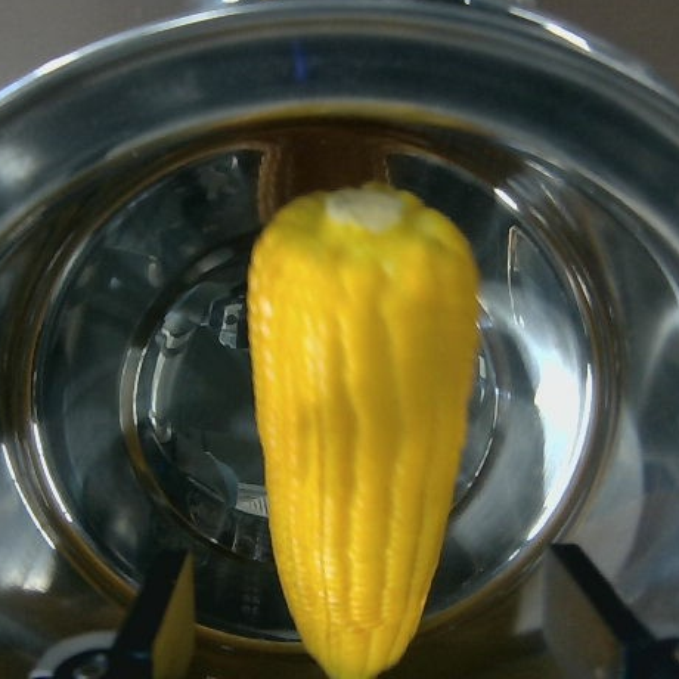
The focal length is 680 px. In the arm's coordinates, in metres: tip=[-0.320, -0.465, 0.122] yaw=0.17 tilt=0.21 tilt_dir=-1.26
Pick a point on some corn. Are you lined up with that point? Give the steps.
Corn: pixel (363, 276)
Spot straight below the gripper: (358, 539)
Gap right in the picture ~ 0.000 m
Gap up in the picture ~ 0.070 m
Picture right, in the arm's axes = (cos(yaw), sin(yaw)) = (cos(0.17), sin(0.17)) = (0.986, 0.169)
Picture up, in the arm's axes = (-sin(yaw), cos(yaw)) = (-0.169, 0.986)
Move = gap right * picture right + gap up * picture up = 0.000 * (0.986, 0.169) + 0.070 * (-0.169, 0.986) = (-0.012, 0.069) m
New position = tip + move = (-0.320, -0.465) + (-0.012, 0.069) = (-0.332, -0.396) m
Distance to move = sqrt((-0.012)**2 + 0.069**2) = 0.070 m
Lined up (within 0.02 m)? 0.070 >= 0.02, so no
